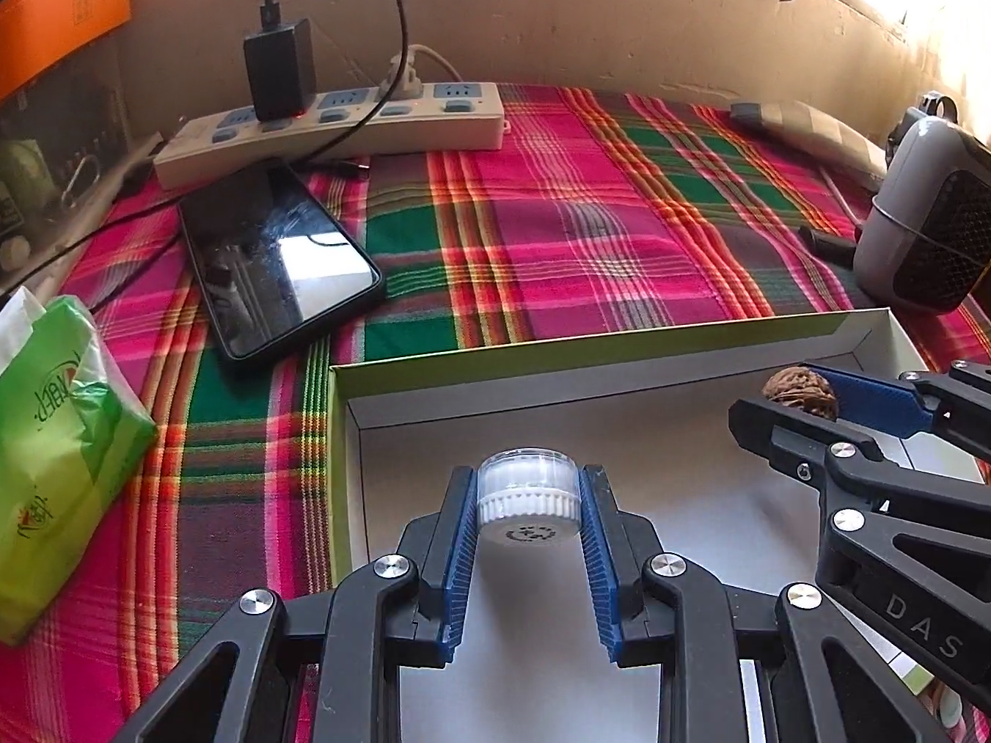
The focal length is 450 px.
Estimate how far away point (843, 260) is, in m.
0.25
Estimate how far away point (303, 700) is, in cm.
9.0
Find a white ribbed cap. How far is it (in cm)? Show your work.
Pixel: (529, 489)
Opposite edges: (478, 496), (579, 496)
Size in the image = 579 - 478 = 101 px
True size ~ 2.4 cm
Depth = focal length * true size / size in the image = 450 * 2.4 / 101 = 10.7 cm
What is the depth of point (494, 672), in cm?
10.4
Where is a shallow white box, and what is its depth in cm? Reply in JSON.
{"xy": [529, 727], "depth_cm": 9.5}
